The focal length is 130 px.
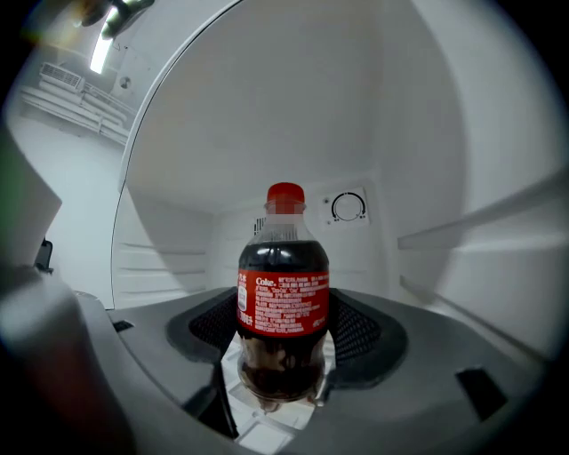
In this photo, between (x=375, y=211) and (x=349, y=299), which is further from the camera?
(x=375, y=211)

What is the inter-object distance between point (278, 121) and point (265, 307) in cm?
13.1

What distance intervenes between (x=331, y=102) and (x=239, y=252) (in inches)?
10.09

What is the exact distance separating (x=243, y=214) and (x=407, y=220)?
25.6 centimetres

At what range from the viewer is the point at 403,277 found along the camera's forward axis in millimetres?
109

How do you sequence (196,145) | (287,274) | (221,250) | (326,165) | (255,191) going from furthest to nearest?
1. (221,250)
2. (255,191)
3. (326,165)
4. (196,145)
5. (287,274)

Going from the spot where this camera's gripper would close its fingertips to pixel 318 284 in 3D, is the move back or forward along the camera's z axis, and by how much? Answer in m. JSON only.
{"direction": "back", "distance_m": 0.039}

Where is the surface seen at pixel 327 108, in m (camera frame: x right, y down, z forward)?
(0.032, -0.088, 0.081)

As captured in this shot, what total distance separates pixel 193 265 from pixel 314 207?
26.9 cm

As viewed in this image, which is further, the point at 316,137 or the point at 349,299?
the point at 316,137

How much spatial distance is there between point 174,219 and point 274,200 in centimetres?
24.8

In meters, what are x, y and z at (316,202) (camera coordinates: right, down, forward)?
(0.045, -0.034, 0.196)

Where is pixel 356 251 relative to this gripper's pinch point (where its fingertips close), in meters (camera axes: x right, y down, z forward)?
(0.097, -0.019, 0.053)

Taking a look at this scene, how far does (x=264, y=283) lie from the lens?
0.207ft

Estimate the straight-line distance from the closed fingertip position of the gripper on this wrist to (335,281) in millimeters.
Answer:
95

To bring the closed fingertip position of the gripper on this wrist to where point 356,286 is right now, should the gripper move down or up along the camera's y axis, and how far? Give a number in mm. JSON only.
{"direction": "down", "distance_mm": 26}

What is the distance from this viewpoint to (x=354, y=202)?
0.558 ft

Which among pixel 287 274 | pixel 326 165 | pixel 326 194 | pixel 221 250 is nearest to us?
pixel 287 274

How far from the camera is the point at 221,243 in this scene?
27.8 cm

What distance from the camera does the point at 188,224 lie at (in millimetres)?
246

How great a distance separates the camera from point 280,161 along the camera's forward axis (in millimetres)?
145

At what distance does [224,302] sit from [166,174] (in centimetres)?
19.0

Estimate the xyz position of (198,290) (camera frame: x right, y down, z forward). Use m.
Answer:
(-0.189, 0.143, 0.245)

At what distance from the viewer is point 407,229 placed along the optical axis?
0.10 meters

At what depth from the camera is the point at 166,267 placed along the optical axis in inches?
7.80

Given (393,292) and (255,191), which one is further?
(255,191)

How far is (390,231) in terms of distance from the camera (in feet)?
0.45
